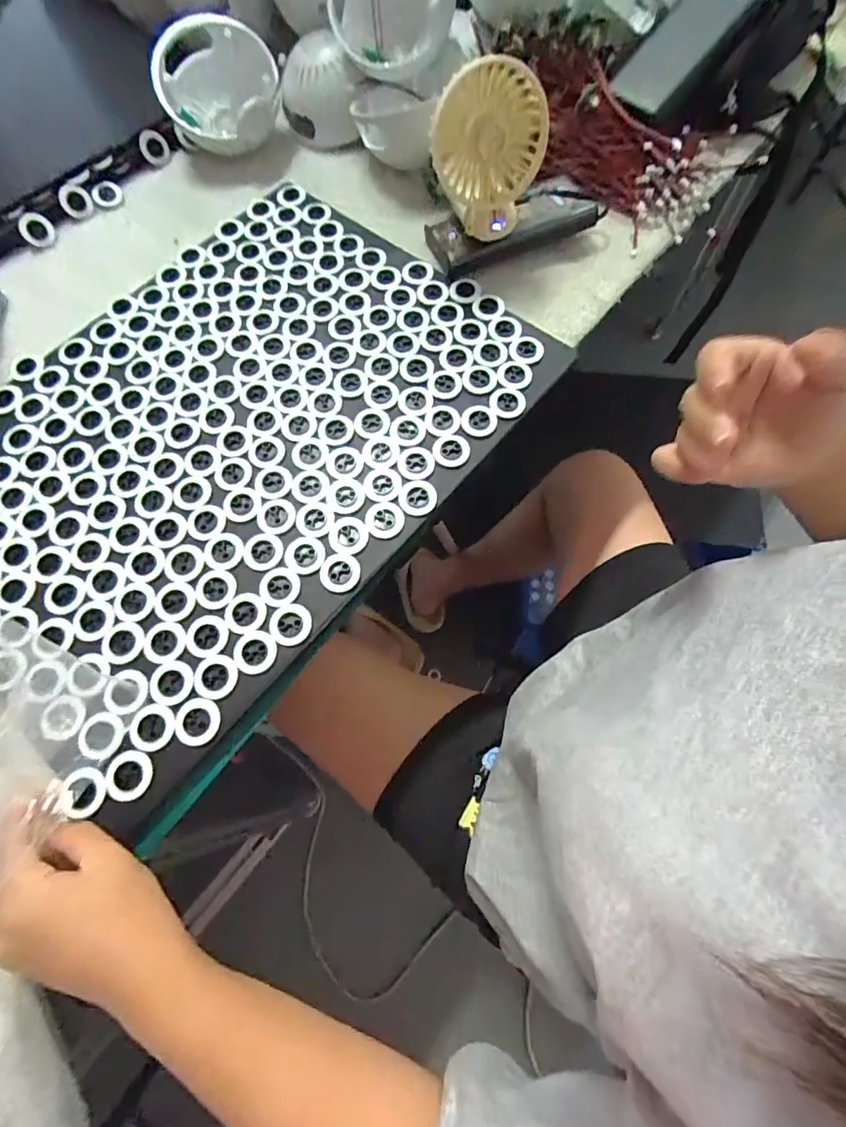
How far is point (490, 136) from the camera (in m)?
0.407
